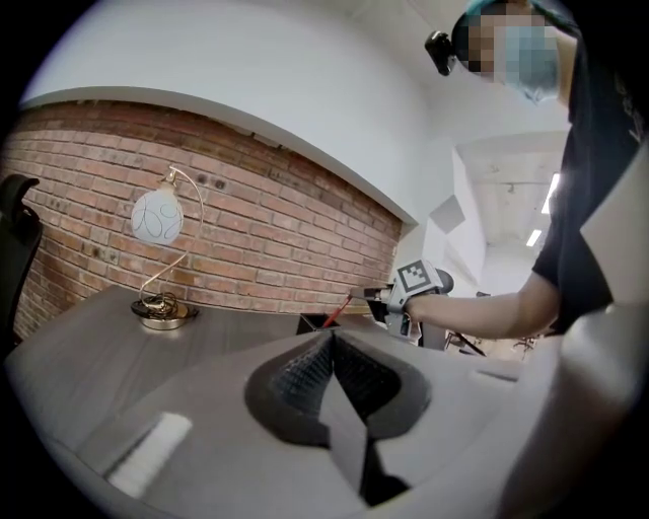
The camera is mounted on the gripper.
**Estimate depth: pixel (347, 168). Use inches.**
22.6

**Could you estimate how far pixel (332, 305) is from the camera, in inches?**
30.5

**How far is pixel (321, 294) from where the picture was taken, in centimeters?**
73.4

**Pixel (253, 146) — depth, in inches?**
19.1

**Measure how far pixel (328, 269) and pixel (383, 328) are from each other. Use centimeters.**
44.0

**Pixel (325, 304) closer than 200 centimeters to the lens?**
Yes

